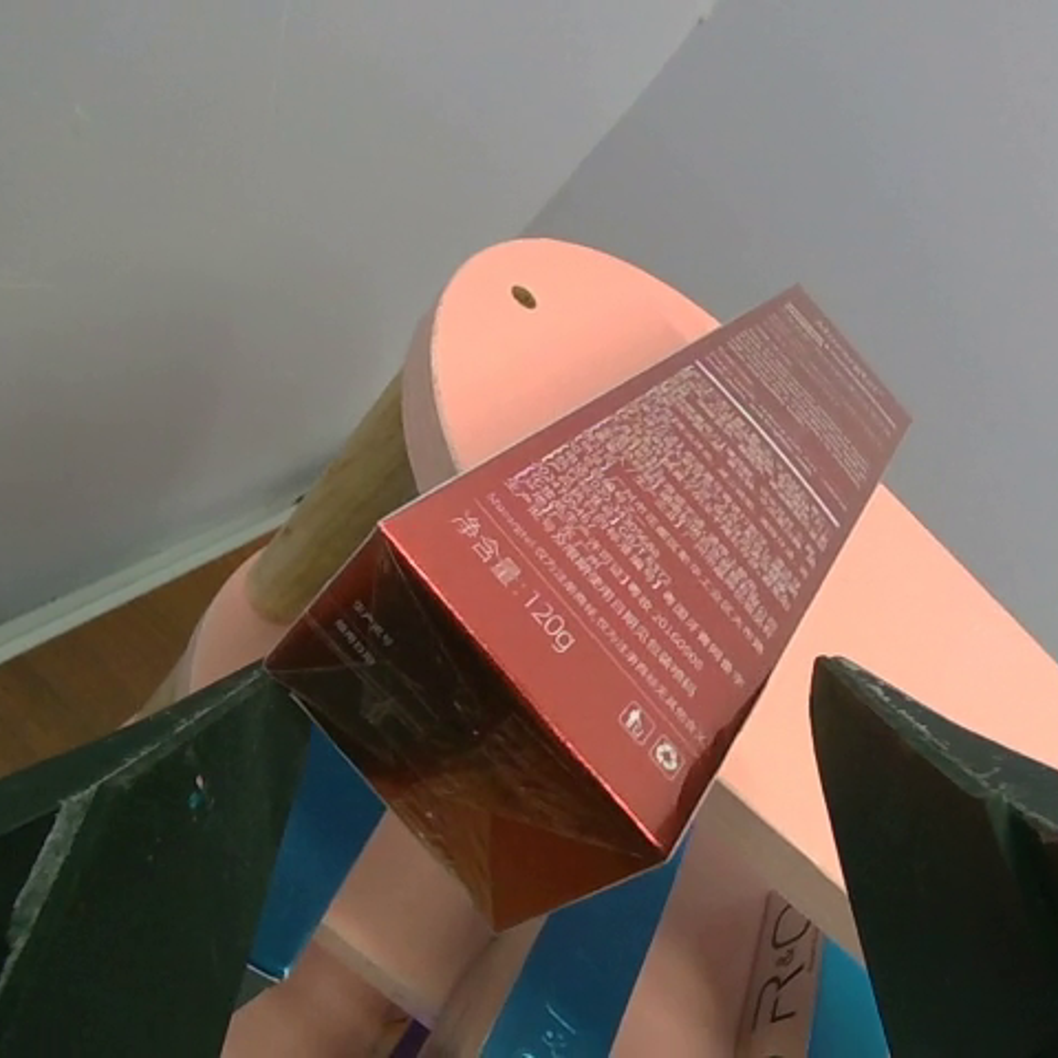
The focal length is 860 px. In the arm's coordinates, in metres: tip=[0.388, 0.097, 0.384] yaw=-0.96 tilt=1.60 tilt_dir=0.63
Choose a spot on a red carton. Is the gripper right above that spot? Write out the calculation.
Red carton: pixel (541, 655)
Where the gripper would land: (559, 678)
Gap right in the picture ≈ -0.019 m
Gap up in the picture ≈ -0.017 m, after correcting for the viewing angle (in raw pixels, the point is above the landing spot)
Picture right, in the arm's axes = (cos(yaw), sin(yaw)) = (cos(-0.96), sin(-0.96)) = (0.574, -0.819)
Picture up, in the arm's axes = (-sin(yaw), cos(yaw)) = (0.819, 0.574)
Move = gap right × picture right + gap up × picture up = -0.019 × (0.574, -0.819) + (-0.017) × (0.819, 0.574) = (-0.025, 0.006) m
New position = tip + move = (0.388, 0.097) + (-0.025, 0.006) = (0.363, 0.103) m
Distance to move = √((-0.025)² + 0.006²) = 0.026 m
Lined up (within 0.02 m)? 0.026 ≥ 0.02, so no
